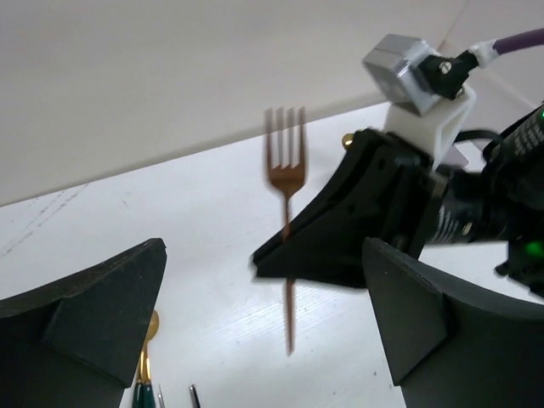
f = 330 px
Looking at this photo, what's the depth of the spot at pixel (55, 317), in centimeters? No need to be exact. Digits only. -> 8
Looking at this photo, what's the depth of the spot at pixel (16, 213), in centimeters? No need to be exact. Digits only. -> 52
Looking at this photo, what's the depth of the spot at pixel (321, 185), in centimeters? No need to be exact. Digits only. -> 67
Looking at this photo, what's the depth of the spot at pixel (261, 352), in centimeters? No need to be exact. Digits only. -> 48
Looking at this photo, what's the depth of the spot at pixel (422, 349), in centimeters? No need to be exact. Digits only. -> 9
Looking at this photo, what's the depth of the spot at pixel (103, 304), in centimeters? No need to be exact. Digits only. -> 10
